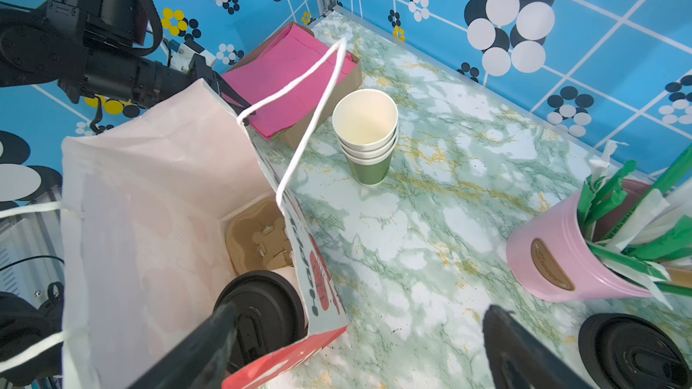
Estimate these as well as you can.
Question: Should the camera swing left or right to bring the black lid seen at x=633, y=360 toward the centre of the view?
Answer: Right

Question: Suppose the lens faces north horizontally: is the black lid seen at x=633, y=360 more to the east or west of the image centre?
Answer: East

